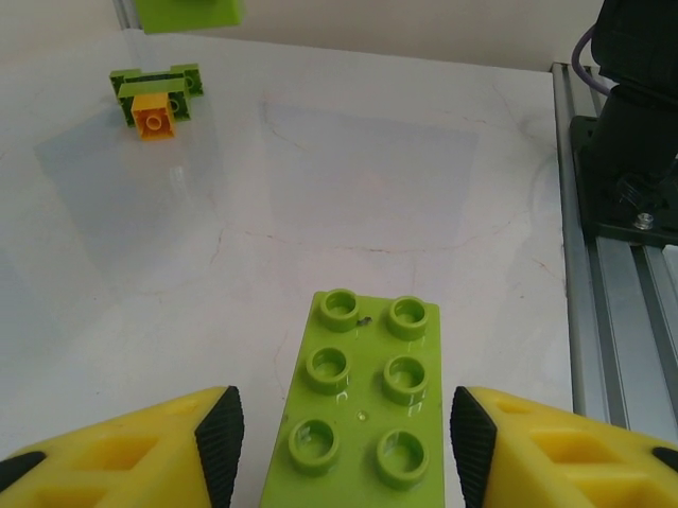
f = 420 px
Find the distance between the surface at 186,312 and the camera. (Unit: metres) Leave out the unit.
0.240

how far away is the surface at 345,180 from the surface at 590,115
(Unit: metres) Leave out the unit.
0.307

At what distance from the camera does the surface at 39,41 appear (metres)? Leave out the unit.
0.616

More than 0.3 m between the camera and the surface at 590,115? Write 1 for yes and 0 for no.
1

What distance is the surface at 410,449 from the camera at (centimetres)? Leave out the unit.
7.8

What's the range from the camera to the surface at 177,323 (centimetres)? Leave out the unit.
23.3

